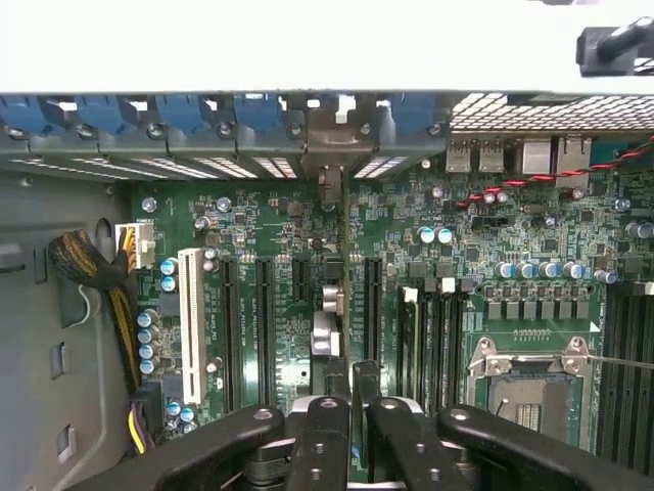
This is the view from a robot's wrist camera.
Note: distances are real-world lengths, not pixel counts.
range pixel (364, 337) to pixel (481, 315):
7.0cm
pixel (141, 354) depth from viewpoint:
22.5cm
pixel (364, 337)/pixel (149, 457) farther from lens:
pixel (364, 337)
measured depth of pixel (464, 225):
23.0cm
d(pixel (464, 225), pixel (378, 170)):
8.0cm
